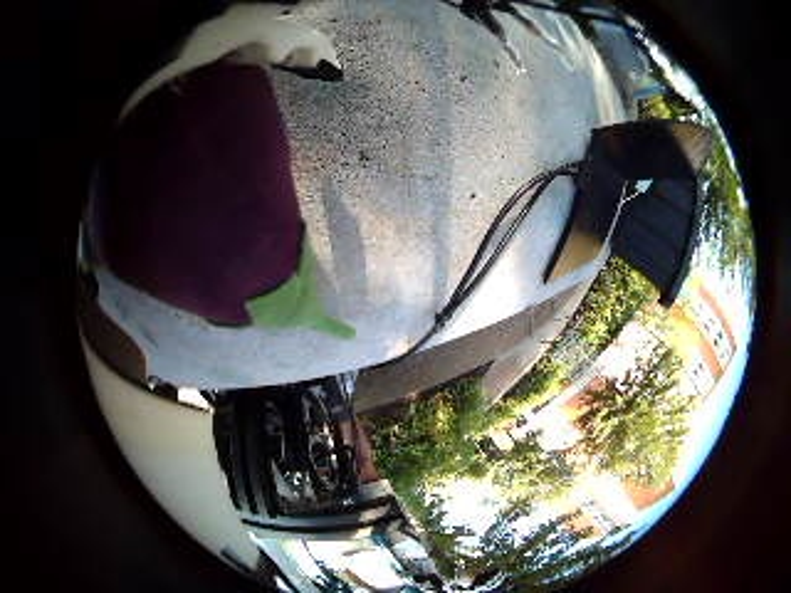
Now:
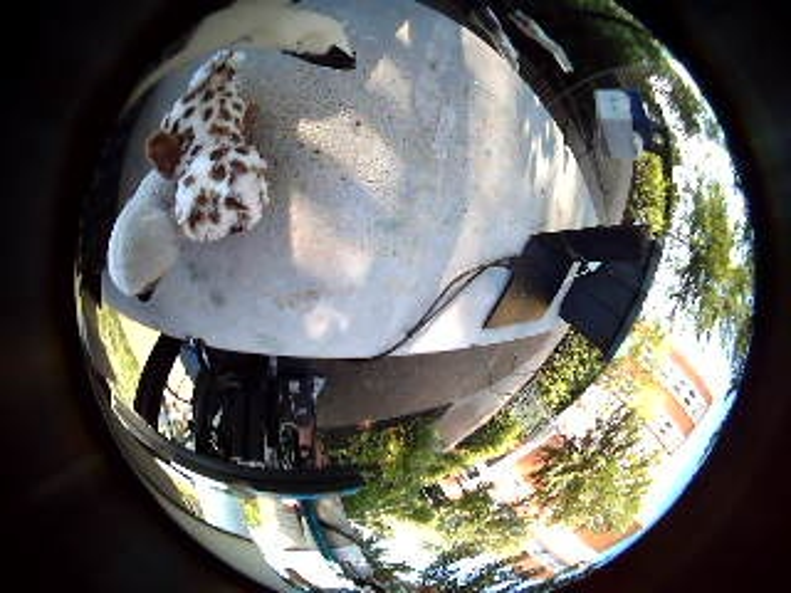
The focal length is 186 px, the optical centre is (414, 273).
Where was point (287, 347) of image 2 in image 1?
[254, 376]
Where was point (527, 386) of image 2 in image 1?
[566, 330]
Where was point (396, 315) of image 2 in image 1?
[408, 292]
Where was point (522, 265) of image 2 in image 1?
[589, 177]
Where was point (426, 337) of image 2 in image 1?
[463, 316]
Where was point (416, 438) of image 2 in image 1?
[463, 401]
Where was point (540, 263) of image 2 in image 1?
[603, 176]
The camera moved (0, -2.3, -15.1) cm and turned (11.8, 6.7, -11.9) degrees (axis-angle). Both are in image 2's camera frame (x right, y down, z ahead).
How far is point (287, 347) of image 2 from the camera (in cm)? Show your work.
Match in image 1: (254, 376)
Lens distortion: too large to triangulate
Depth ~ 24.4 cm
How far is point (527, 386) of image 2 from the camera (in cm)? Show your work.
Match in image 1: (566, 330)
Lens distortion: too large to triangulate
Depth ~ 324.2 cm
